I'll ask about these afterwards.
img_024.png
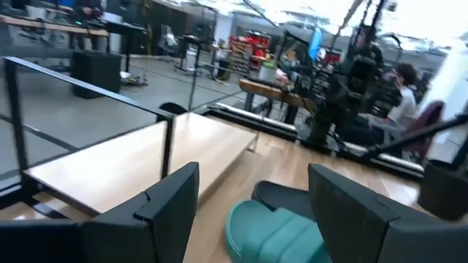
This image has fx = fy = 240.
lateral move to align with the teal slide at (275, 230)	3.6 cm right.
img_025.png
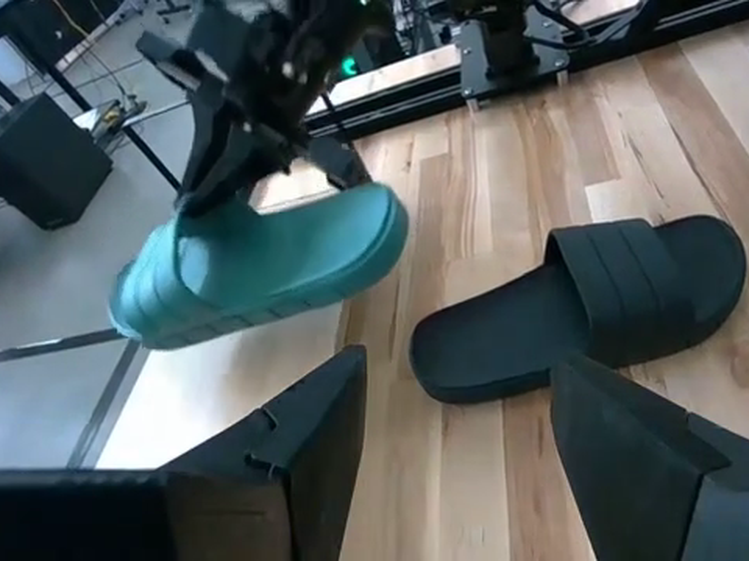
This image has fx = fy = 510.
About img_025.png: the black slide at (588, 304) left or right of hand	Right.
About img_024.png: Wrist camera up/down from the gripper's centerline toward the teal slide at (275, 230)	Down.
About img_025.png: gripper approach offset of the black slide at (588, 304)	19.5 cm.
